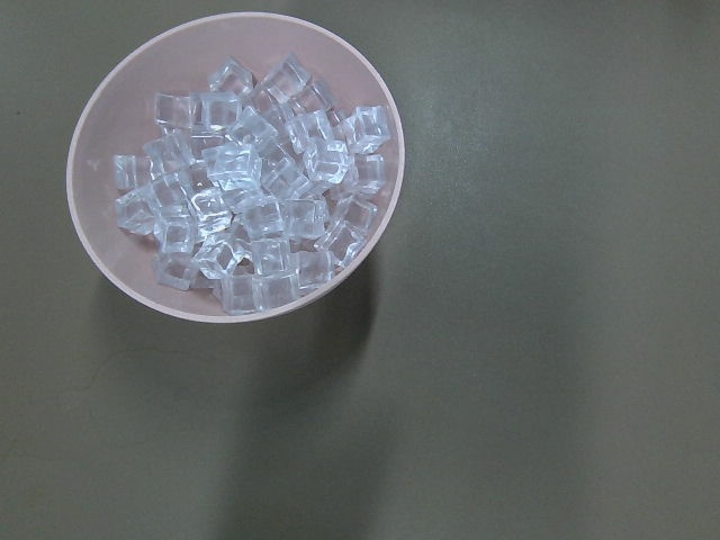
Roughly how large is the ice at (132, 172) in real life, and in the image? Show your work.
Physical size ≈ 2.2 cm
Edges: (115, 172), (150, 172)
Size in pixels = 150 − 115 = 35 px
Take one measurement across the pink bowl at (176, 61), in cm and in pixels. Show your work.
Physical size ≈ 19.9 cm
Edges: (68, 167), (403, 167)
Size in pixels = 403 − 68 = 335 px
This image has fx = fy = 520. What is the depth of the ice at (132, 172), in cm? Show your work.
Depth = focal length × physical size / size in pixels = 520 × 2.2 / 35 = 32.7 cm
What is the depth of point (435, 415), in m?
0.358
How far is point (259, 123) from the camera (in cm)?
34.7
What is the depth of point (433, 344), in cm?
37.0
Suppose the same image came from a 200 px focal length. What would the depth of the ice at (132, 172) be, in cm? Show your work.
Depth = focal length × physical size / size in pixels = 200 × 2.2 / 35 = 12.6 cm
